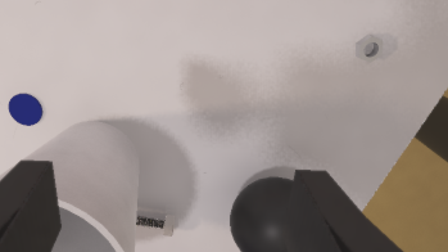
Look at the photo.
Vertical misalignment, gripper frame, to the ball at pixel 262,221: how much and which way?
Options: 0.080 meters up | 0.080 meters down
Answer: 0.080 meters down
Gripper needs to face the nut at pixel 372,53. What's the shift across and up/down?
Options: 0.113 meters right, then 0.004 meters up | 0.113 meters left, then 0.004 meters up
Answer: 0.113 meters right, then 0.004 meters up
Is the cup at pixel 80,251 positioned less than 0.1 meters from the arm's fingertips?
Options: Yes | No
Answer: No
